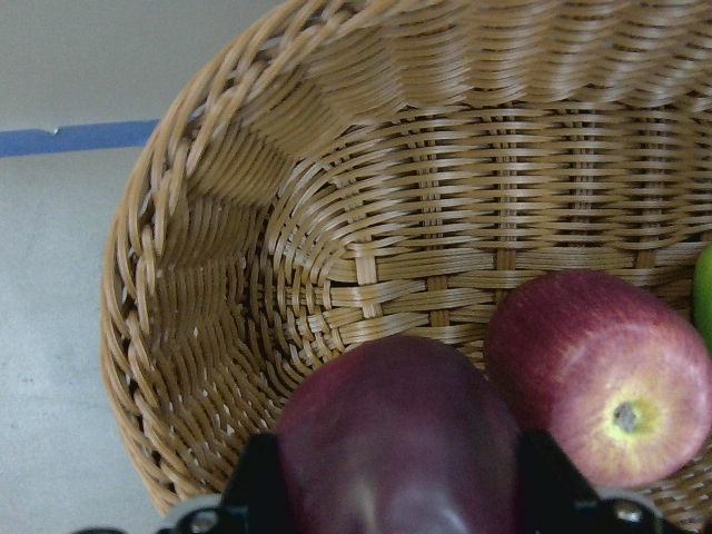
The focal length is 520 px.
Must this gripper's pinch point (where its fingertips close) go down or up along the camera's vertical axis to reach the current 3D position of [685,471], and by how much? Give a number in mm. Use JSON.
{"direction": "down", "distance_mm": 42}

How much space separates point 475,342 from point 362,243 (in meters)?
0.071

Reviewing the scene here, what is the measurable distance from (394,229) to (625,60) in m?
0.110

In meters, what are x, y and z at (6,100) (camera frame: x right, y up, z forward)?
(-0.137, 0.065, 0.199)

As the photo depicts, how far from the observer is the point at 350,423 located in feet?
0.424

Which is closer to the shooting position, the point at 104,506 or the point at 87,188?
the point at 87,188

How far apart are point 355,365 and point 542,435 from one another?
0.175 ft

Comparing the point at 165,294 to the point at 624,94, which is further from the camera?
the point at 624,94

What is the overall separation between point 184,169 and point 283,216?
67 millimetres

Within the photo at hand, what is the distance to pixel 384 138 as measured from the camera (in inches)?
8.40

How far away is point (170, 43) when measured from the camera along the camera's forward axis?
201mm

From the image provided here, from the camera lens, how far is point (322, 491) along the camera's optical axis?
12.2 centimetres

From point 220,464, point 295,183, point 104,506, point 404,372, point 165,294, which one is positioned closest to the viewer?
point 404,372

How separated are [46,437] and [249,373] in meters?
0.102

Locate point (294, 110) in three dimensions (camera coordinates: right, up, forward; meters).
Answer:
(-0.021, 0.052, 0.173)

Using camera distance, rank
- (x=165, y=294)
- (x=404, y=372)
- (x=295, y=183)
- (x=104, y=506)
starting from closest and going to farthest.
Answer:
(x=404, y=372), (x=165, y=294), (x=295, y=183), (x=104, y=506)

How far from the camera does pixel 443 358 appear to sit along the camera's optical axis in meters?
0.148

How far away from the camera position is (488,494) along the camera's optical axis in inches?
4.76

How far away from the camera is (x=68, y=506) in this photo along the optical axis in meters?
0.247

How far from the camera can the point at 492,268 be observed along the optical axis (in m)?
0.232

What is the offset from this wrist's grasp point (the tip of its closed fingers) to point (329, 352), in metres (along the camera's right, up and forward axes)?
(-0.025, 0.019, 0.072)

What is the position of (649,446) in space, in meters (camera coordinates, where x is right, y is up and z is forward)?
(0.100, -0.062, 0.178)

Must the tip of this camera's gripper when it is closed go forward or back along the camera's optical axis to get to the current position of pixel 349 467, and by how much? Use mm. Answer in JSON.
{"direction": "back", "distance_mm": 38}

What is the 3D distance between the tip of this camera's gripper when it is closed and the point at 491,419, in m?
0.037

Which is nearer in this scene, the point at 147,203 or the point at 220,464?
the point at 147,203

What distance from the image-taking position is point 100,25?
0.197 m
